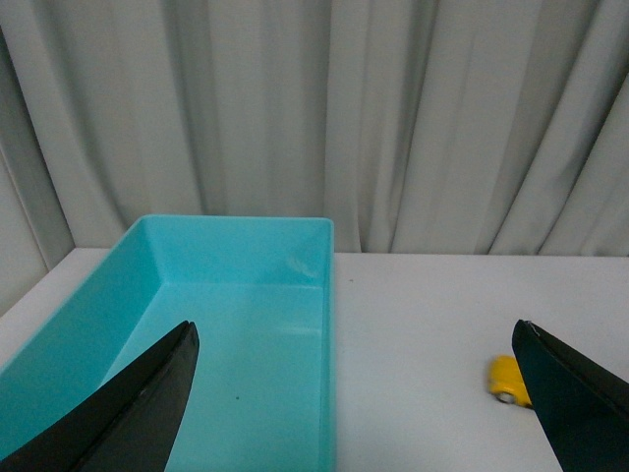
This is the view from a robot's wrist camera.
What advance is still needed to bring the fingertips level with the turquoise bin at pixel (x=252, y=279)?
340 mm.
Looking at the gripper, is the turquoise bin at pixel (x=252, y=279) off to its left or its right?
Left.
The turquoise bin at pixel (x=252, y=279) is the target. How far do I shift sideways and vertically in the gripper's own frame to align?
89 mm left / 228 mm down.
